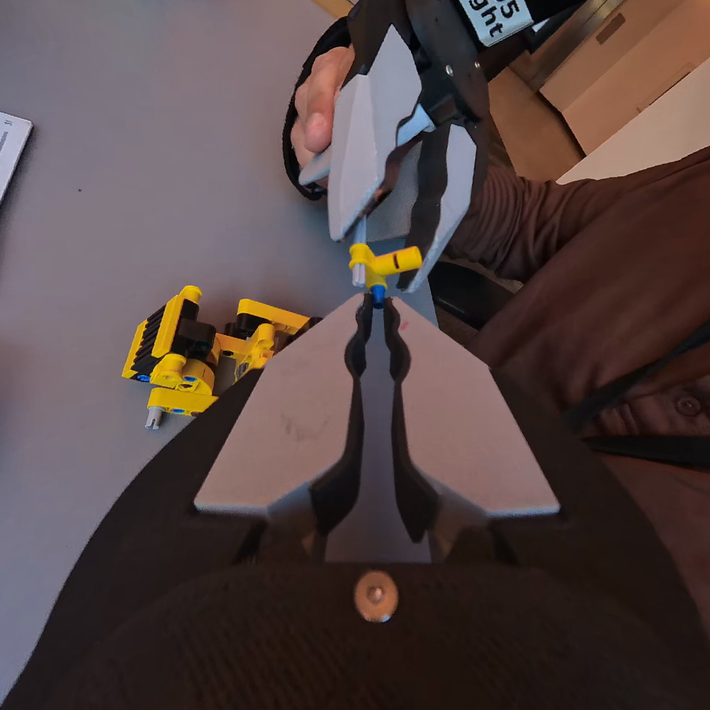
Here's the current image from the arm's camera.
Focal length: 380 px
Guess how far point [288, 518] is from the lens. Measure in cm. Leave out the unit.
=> 6.8
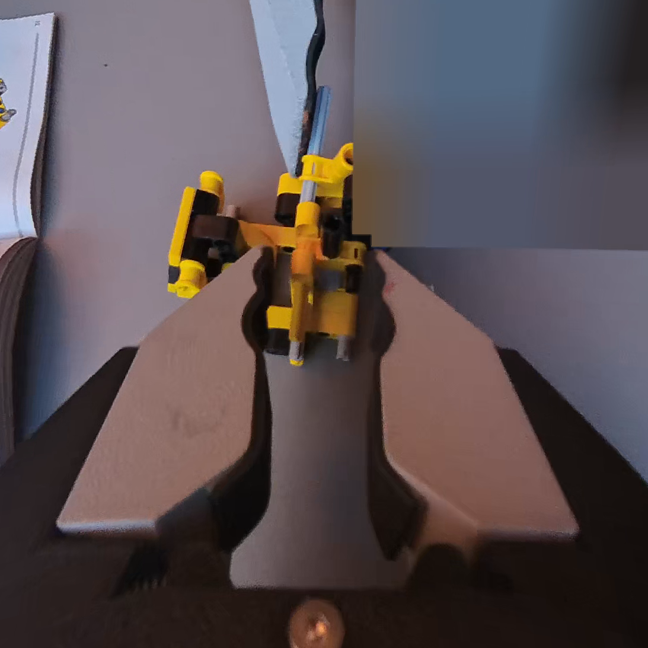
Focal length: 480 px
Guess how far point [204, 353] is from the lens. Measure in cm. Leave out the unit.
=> 9.3
